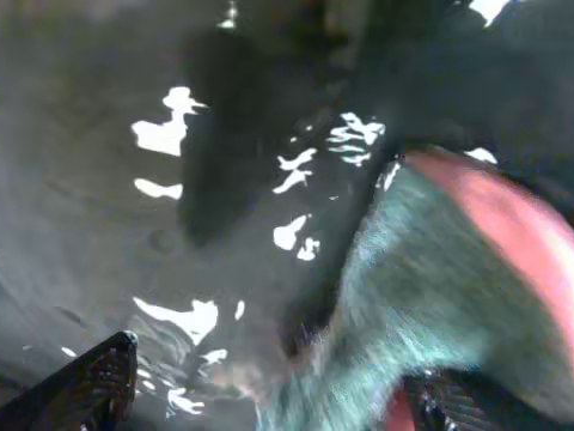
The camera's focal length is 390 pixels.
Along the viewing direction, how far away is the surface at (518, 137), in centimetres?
Approximately 8 cm
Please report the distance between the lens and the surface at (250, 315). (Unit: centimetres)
Approximately 12 cm
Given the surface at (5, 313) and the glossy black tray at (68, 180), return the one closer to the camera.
The glossy black tray at (68, 180)
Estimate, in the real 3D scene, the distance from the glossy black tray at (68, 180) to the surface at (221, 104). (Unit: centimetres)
Approximately 5 cm
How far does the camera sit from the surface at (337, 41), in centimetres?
Approximately 7 cm
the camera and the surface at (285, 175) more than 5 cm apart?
Yes
